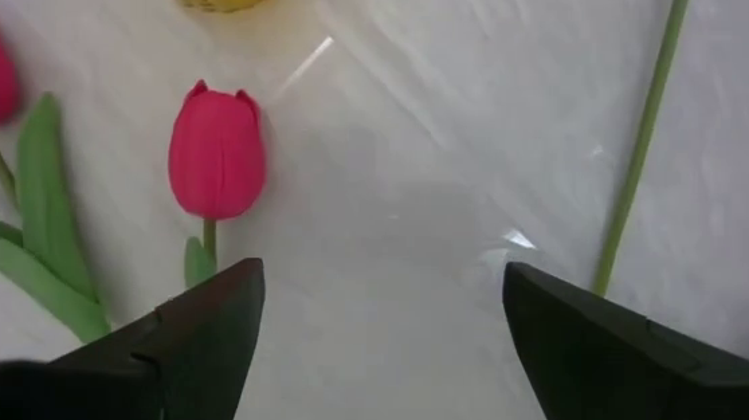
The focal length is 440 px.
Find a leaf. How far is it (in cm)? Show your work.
Location: (51, 238)
Edge pixels: (29, 114), (62, 279)
Span in the image = sqrt((62 - 29)^2 + (279 - 114)^2) = 168 px
True span ≈ 6.2 cm
Distance = focal length * true span / span in the image = 440 * 6.2 / 168 = 16.2 cm
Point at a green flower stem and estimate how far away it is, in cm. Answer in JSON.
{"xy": [208, 236], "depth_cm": 15.8}
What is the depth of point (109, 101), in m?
0.165
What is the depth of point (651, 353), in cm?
6.3
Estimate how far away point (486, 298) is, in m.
0.178
